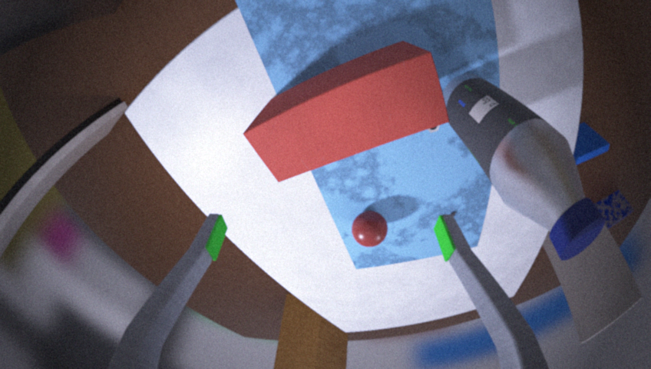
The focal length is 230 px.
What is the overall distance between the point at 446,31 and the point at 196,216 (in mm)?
1988

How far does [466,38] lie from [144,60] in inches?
58.54

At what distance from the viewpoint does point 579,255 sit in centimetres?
60.7

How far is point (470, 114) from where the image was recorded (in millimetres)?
134

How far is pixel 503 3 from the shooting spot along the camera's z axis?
0.114m

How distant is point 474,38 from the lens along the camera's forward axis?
0.466ft

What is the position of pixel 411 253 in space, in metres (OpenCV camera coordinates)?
(0.130, 0.105, 0.330)

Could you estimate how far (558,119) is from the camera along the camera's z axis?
0.167 meters

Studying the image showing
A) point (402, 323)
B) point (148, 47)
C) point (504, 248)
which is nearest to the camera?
point (504, 248)

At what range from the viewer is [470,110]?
0.135 m

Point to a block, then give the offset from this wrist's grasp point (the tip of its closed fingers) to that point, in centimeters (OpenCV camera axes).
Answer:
(349, 111), offset (1.2, -5.8, 3.2)

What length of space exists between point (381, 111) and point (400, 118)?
1.2 cm

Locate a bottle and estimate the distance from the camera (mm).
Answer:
(523,161), 86 mm

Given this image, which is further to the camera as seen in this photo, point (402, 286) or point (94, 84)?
point (94, 84)

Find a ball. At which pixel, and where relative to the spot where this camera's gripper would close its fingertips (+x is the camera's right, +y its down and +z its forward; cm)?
(369, 228), offset (4.5, 3.1, 14.9)

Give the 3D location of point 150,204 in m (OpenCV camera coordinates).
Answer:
(-1.570, 0.176, 1.692)

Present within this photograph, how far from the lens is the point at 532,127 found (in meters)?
0.087

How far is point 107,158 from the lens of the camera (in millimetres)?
1395

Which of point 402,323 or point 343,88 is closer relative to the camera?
point 343,88

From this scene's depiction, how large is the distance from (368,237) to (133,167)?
1.995 m
